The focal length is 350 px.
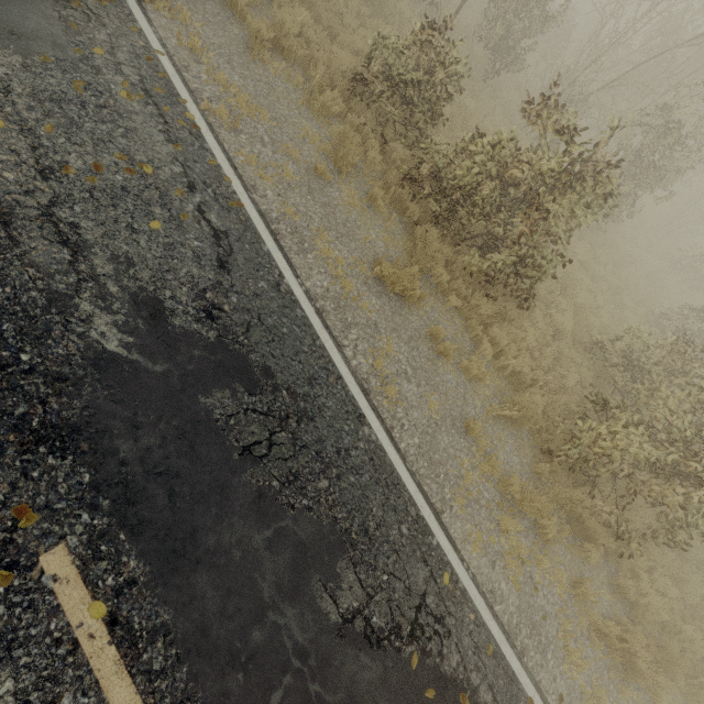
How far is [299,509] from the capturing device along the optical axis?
414cm

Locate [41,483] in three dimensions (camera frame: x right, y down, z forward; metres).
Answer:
(-2.70, 1.14, 3.06)

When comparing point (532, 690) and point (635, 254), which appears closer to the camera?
point (532, 690)

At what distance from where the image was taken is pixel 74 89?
15.1ft

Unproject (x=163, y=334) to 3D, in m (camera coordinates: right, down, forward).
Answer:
(-2.17, -0.20, 4.05)

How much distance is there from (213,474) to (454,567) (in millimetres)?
3668

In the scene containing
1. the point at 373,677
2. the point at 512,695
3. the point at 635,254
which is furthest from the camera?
the point at 635,254

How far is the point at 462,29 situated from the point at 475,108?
474 centimetres

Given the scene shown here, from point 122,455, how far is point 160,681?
1938mm

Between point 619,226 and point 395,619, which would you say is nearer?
point 395,619

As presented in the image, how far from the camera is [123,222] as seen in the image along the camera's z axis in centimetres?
430

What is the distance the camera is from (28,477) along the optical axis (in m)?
3.03

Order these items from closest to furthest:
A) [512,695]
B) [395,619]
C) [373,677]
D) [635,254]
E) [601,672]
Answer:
[373,677], [395,619], [512,695], [601,672], [635,254]

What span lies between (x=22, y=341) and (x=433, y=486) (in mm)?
5415

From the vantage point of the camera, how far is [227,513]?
3.72 m

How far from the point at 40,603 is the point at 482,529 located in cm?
556

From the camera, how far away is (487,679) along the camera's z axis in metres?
4.64

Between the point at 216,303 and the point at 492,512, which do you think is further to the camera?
the point at 492,512

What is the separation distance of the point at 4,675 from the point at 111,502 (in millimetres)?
1243

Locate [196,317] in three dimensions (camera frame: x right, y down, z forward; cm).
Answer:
(-192, -43, 435)

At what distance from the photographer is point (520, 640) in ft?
17.4

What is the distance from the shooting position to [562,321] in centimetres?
916

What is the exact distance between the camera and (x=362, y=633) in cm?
400
